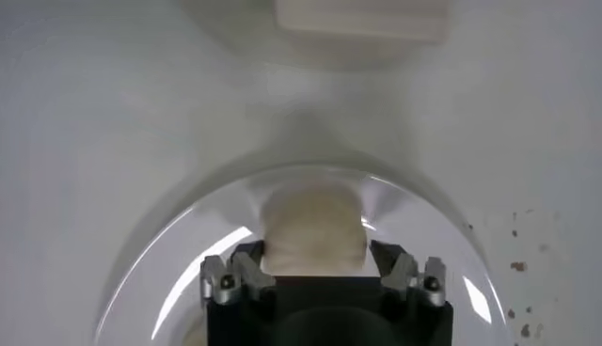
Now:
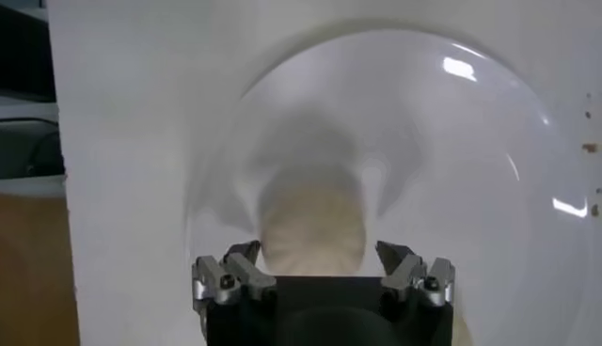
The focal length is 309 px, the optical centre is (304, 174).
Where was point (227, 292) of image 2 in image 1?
on the gripper
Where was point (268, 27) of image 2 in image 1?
[190, 154]
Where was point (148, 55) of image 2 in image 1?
[63, 183]
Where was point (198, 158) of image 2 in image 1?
[110, 289]
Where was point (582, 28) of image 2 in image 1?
[503, 152]
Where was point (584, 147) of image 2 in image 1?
[513, 265]
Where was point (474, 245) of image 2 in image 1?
out of view
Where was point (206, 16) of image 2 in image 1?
[127, 143]
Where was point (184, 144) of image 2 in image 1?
[97, 274]
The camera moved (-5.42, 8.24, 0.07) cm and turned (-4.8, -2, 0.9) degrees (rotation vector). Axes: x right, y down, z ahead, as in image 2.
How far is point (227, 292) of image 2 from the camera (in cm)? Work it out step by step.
In image 1: it moves with the camera, so can't triangulate
Depth: about 13.9 cm
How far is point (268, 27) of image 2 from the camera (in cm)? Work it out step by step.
In image 1: (190, 154)
Lens distortion: small
Without the rotation = (190, 154) rotated by (4.8, 2, -0.9) degrees = (201, 130)
Disparity in y = 130 - 27 = 103 px
Pixels from centre = 130 - 174 = -44 px
Depth = (focal length * move down - pixels from centre * move ahead) / disparity = (309 * 8.24 - (-44) * 0.07) / 103 = (2546.16 - (-3.08)) / 103 = 2549.24 / 103 = 24.7 cm
